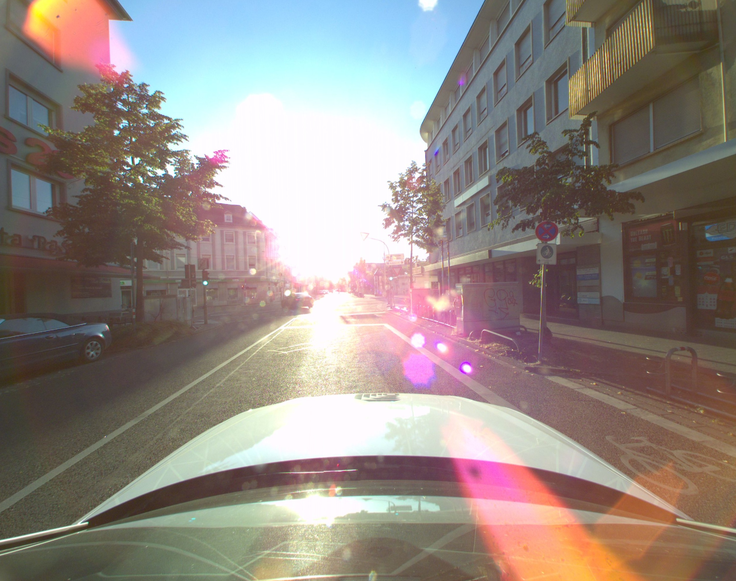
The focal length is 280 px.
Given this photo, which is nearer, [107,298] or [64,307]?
[64,307]

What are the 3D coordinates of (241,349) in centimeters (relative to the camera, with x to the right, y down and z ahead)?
(-363, 165, 761)

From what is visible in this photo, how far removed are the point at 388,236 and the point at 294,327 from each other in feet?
25.5

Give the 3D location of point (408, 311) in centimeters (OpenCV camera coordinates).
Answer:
(220, 137, 1719)

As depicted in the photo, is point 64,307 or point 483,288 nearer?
point 483,288

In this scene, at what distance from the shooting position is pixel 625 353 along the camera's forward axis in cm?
578

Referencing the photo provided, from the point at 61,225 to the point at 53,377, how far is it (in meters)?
8.91

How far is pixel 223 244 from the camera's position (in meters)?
38.7

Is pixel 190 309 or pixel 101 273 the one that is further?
pixel 190 309

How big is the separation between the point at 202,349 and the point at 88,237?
6354mm

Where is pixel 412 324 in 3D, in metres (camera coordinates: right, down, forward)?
(1.77, 1.56, 12.38)

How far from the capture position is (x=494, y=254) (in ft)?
42.2

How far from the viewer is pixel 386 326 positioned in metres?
11.8

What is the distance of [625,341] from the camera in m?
6.79

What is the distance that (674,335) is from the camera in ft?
23.5

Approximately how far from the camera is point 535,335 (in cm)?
680

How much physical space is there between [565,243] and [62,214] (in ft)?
55.1

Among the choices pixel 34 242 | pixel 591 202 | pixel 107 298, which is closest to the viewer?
pixel 591 202

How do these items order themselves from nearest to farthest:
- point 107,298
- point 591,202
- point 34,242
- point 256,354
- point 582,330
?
point 591,202, point 256,354, point 582,330, point 34,242, point 107,298

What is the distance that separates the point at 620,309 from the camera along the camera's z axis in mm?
8758

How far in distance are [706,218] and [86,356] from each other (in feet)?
50.6

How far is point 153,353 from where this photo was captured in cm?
789

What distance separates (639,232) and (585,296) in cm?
263
